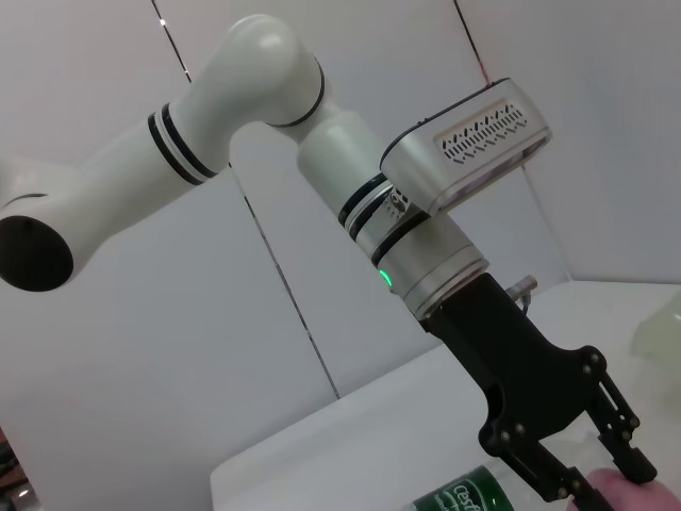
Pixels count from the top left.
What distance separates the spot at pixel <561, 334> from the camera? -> 783 millimeters
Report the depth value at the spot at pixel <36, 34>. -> 786 millimeters
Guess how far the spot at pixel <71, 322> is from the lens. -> 811 millimeters
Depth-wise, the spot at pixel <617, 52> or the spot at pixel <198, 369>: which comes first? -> The spot at pixel <617, 52>
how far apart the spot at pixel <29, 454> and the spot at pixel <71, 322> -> 169 millimeters
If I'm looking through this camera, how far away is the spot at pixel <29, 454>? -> 801 millimeters
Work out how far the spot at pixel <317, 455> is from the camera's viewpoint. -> 745 millimeters
